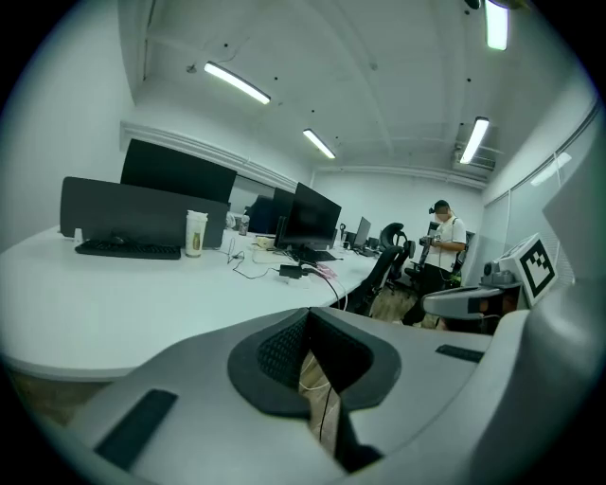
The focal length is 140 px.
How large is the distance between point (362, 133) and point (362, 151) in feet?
2.418

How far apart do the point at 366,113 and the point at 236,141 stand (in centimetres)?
277.1

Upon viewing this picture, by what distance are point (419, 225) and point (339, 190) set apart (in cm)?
236.7

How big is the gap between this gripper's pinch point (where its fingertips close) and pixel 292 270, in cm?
43.5

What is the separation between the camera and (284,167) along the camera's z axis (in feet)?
12.028

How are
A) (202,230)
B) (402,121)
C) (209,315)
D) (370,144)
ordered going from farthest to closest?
1. (370,144)
2. (402,121)
3. (202,230)
4. (209,315)

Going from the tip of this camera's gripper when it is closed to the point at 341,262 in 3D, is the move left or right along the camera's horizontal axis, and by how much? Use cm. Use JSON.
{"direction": "right", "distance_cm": 28.0}

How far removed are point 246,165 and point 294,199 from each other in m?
2.898

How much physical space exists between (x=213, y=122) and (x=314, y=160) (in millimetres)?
3163

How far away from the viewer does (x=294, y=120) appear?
9.100ft

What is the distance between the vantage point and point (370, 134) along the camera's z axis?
9.040ft

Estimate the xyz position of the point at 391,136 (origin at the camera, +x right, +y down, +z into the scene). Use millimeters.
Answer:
(1979, -2371, 2550)

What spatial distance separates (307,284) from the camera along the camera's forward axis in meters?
0.547

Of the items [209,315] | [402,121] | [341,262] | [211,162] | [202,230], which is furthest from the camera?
[402,121]

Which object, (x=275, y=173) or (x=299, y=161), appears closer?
(x=275, y=173)

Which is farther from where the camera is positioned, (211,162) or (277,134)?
(277,134)

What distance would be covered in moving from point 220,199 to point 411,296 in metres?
3.725

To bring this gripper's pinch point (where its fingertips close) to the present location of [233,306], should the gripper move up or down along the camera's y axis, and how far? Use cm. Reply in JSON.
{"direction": "down", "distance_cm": 11.8}

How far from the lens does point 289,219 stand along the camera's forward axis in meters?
0.800

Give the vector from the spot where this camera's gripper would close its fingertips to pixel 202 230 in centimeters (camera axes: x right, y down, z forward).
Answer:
(-43.3, -9.4, 40.7)

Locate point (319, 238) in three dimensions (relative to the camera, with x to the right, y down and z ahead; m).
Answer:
(0.114, -0.017, 1.108)

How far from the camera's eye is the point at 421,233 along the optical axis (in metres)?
2.817

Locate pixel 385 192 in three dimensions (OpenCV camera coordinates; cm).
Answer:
(210.4, -124.1, 333.3)

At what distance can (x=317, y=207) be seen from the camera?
0.962 m

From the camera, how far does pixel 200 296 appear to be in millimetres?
317

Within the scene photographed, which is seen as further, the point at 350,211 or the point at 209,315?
the point at 350,211

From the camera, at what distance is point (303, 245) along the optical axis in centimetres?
111.0
